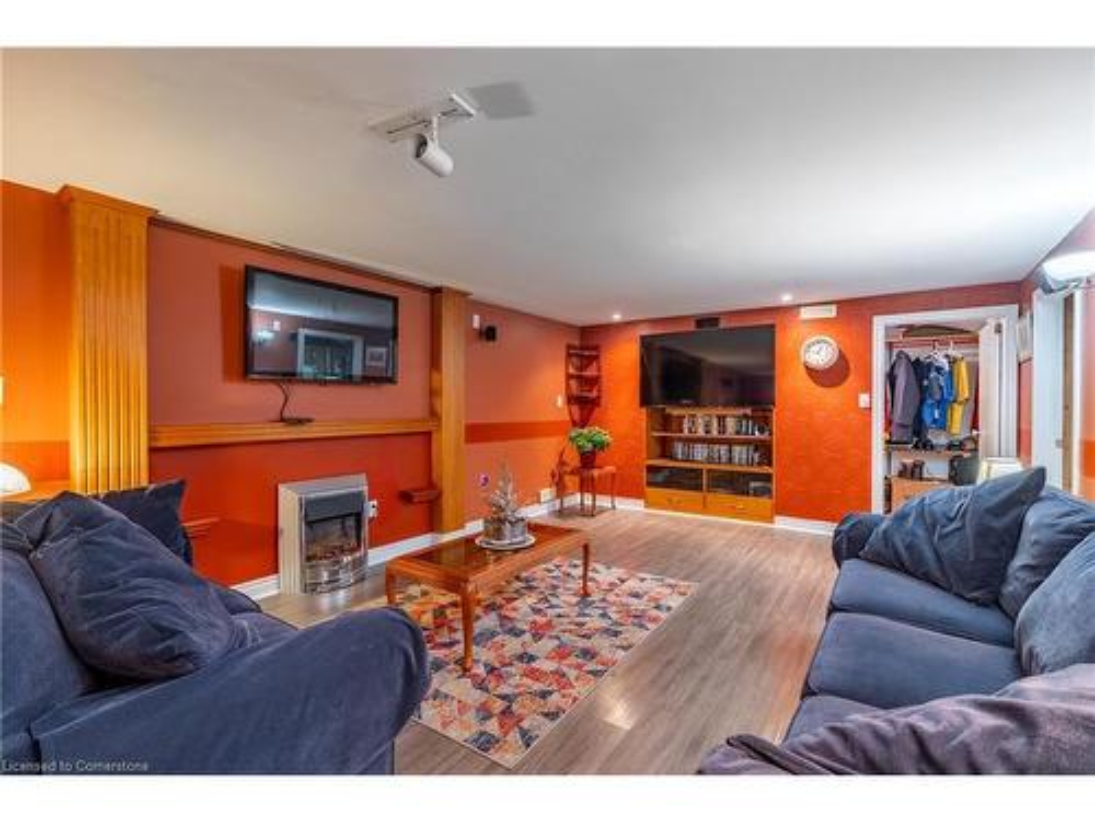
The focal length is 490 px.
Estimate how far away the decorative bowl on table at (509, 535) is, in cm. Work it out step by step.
Opposite edges: (476, 540), (534, 537)
Physical span ≈ 30.5 cm
Span in the image = √((534 − 476)² + (540 − 537)²) = 58 px
Distance = focal length × physical span / span in the image = 490 × 30.5 / 58 = 257.7 cm
